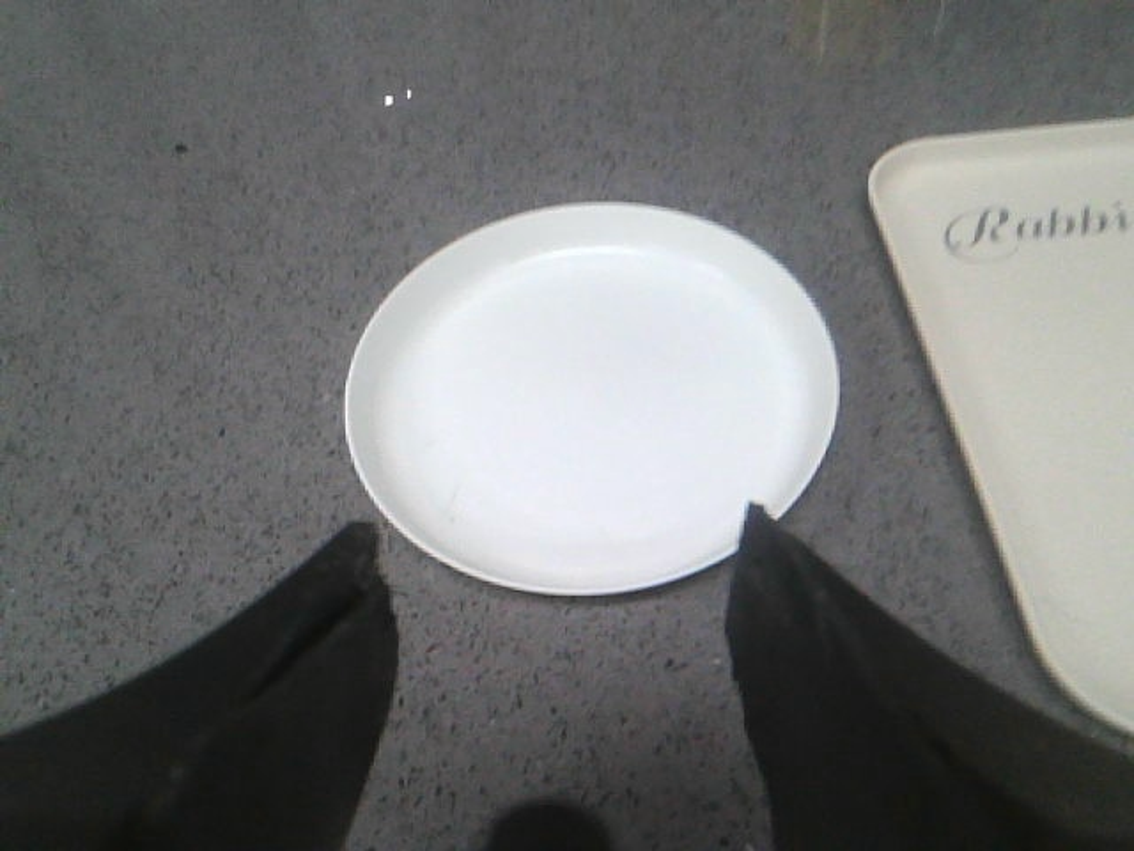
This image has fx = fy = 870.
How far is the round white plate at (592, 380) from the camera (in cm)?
32.1
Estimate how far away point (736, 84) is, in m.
0.458
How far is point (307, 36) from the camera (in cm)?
53.6
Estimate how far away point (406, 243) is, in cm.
41.0
